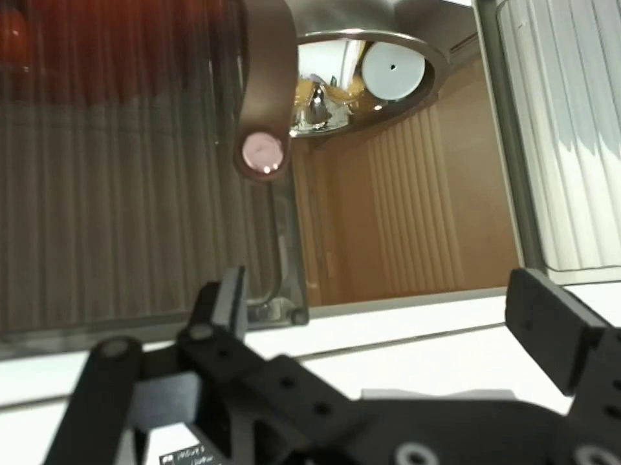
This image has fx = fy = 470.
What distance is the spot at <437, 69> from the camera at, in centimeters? Roughly 37.3 centimeters from the viewpoint.
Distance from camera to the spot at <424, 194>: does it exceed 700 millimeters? no
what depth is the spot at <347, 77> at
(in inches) I'd say 13.2 inches.
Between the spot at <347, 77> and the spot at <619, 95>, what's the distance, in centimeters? About 17.2 centimeters.
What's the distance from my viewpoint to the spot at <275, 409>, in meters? The depth is 0.085 meters.
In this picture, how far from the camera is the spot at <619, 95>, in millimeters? Roughly 312 millimeters.
